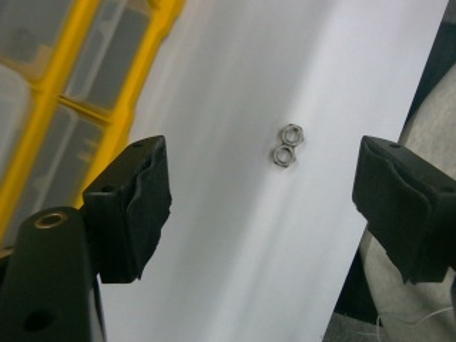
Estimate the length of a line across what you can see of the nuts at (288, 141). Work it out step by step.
True size: about 4.2 cm
Opposite edges: (279, 166), (294, 126)
Size in pixels = sqrt((294 - 279)^2 + (166 - 126)^2) = 43 px
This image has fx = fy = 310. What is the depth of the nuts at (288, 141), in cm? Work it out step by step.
Distance from the camera = focal length * true size / size in pixels = 310 * 4.2 / 43 = 30.3 cm
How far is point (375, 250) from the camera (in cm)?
32.7
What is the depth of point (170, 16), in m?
0.31
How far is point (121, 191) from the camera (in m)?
0.08
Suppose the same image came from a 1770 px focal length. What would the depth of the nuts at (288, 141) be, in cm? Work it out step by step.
Distance from the camera = focal length * true size / size in pixels = 1770 * 4.2 / 43 = 172.9 cm
